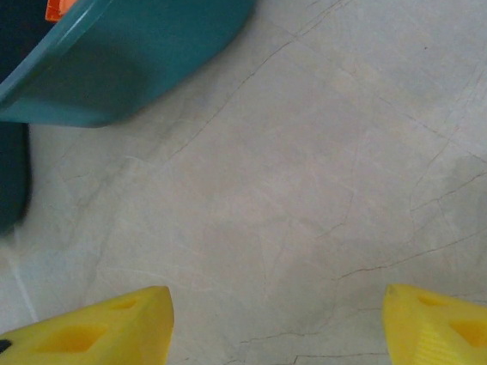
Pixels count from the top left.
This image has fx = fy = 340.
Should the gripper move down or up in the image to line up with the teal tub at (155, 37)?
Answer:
up
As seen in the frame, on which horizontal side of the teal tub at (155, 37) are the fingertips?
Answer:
right
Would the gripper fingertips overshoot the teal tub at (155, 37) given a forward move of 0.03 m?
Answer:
no
